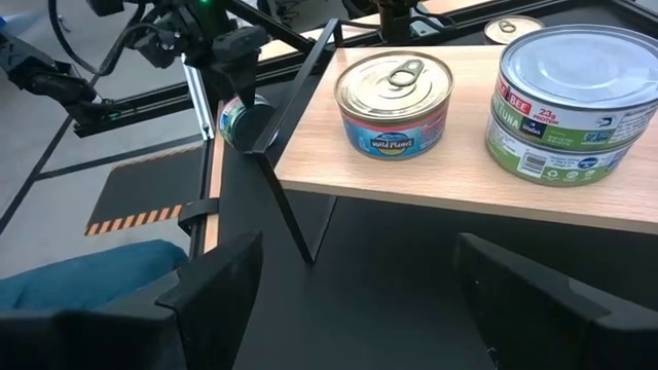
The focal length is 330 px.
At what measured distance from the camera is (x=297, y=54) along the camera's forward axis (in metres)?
0.64

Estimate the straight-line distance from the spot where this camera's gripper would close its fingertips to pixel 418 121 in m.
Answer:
0.14

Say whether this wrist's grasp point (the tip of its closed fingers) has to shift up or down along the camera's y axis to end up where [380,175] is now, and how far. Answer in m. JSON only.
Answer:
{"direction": "up", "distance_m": 0.027}

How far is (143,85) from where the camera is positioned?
2.58 meters

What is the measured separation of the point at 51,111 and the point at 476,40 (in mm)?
3286

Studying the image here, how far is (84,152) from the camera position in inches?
85.94

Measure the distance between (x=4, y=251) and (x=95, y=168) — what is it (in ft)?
1.99

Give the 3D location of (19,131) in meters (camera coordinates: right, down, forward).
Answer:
(-2.419, -0.431, 2.559)

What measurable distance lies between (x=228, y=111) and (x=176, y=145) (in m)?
1.77

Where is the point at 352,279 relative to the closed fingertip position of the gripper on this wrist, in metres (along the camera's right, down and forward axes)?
(0.013, 0.080, 0.246)

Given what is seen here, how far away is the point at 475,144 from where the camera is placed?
9.71 inches

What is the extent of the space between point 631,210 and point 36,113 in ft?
11.95

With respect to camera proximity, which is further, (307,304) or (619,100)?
(307,304)

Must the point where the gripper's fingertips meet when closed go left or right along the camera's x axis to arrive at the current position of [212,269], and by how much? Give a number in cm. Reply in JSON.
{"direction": "left", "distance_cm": 3.7}

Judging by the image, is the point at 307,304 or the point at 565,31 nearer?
the point at 565,31

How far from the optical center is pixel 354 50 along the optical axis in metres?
0.36

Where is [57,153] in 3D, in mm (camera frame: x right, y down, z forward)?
(-1873, -225, 2255)

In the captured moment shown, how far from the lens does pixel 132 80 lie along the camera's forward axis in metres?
2.69

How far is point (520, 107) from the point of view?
0.19 meters

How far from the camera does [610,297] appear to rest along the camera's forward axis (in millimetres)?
65

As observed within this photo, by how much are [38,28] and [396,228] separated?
4894 mm

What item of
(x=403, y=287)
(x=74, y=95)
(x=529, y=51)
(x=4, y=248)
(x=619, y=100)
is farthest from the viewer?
(x=4, y=248)

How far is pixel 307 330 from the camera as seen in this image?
32.9 centimetres

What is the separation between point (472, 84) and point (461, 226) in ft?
0.52

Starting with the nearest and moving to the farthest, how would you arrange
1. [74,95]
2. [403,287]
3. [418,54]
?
[418,54] → [403,287] → [74,95]

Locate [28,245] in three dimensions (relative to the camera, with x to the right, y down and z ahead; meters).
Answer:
(-1.577, 0.307, 1.719)

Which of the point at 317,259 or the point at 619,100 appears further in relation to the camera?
the point at 317,259
